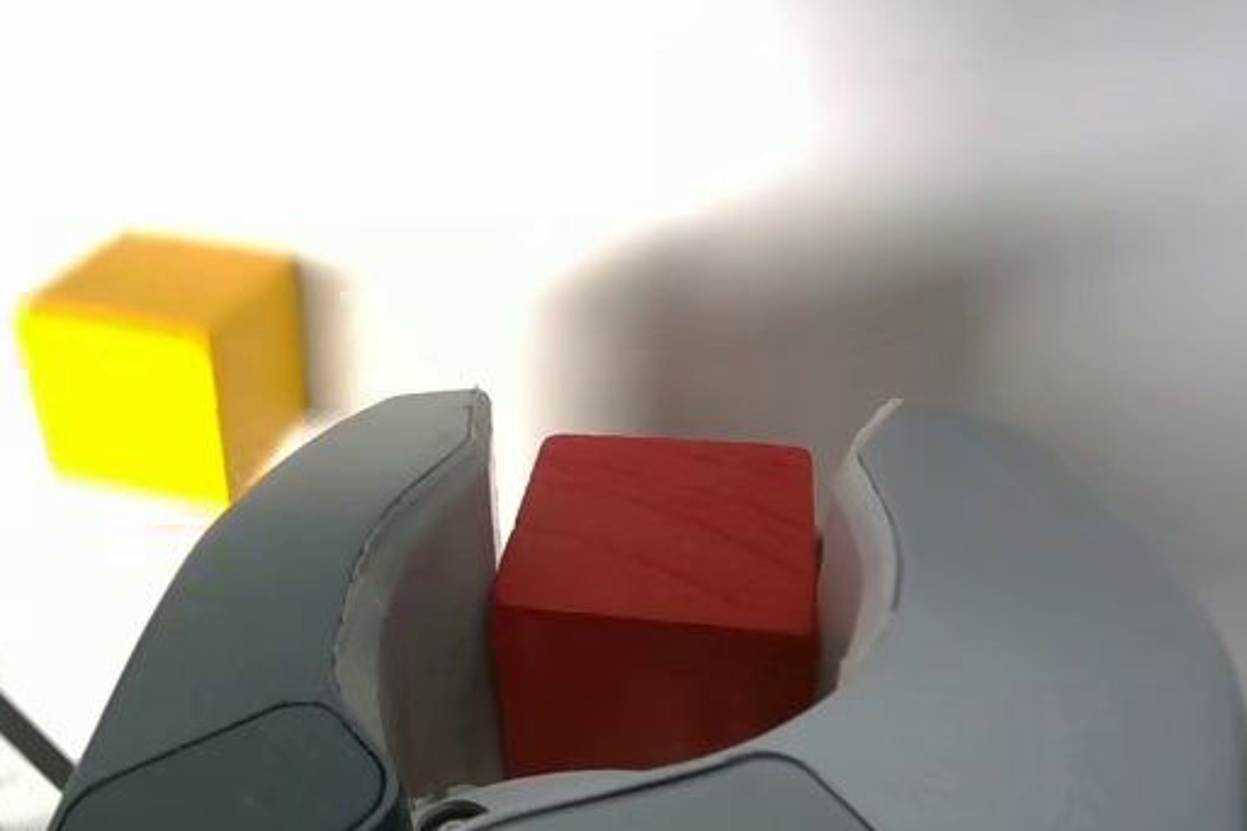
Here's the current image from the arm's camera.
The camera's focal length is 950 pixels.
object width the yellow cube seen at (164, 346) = 0.057 m
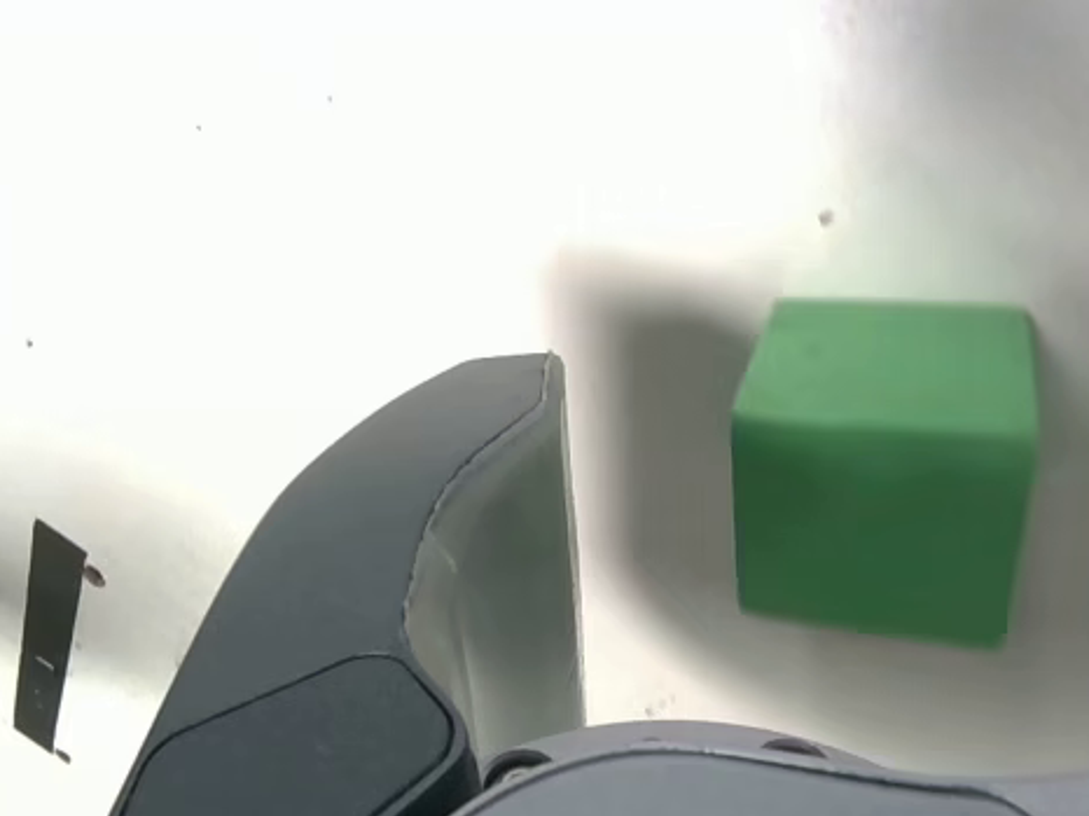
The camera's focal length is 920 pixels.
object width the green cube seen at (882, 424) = 0.039 m
